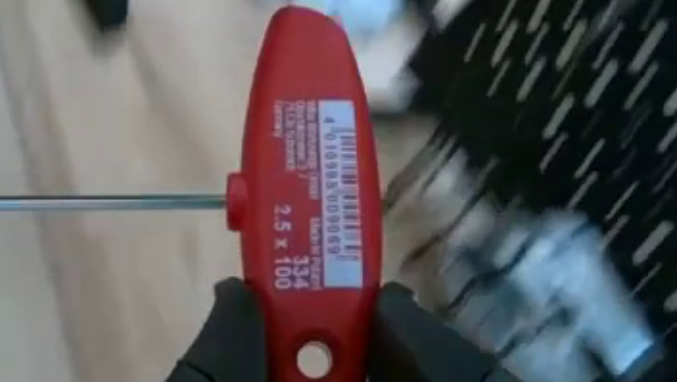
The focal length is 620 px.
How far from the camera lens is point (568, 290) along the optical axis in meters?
0.310

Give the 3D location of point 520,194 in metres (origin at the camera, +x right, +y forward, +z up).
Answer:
(0.099, 0.353, -0.002)

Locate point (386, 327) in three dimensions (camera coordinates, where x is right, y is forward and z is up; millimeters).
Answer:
(7, 89, -20)

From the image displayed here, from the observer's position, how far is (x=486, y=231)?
334 mm

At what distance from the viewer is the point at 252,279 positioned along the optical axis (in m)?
0.101

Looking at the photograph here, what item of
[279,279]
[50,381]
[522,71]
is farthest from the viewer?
[522,71]

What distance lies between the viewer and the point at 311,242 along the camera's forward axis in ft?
0.336

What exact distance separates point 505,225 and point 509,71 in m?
0.085

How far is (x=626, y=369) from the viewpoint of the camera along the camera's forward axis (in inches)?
11.66

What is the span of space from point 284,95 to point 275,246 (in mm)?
28

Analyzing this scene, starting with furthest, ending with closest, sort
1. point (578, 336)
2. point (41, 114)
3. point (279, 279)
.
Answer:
1. point (578, 336)
2. point (41, 114)
3. point (279, 279)

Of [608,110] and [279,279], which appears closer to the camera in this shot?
[279,279]

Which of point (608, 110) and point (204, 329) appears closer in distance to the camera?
point (204, 329)

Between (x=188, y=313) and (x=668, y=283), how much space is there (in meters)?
0.223

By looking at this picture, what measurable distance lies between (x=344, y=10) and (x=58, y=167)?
10.15 inches

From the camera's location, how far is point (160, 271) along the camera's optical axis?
238 millimetres

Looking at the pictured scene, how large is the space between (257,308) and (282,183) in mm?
24

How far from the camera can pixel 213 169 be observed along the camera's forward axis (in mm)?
288

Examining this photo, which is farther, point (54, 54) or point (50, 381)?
point (54, 54)

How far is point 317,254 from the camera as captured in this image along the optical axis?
0.334 feet

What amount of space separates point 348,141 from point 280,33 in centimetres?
2.5

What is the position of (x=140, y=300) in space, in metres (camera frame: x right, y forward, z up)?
(-0.074, 0.226, -0.041)

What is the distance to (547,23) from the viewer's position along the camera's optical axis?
337 mm
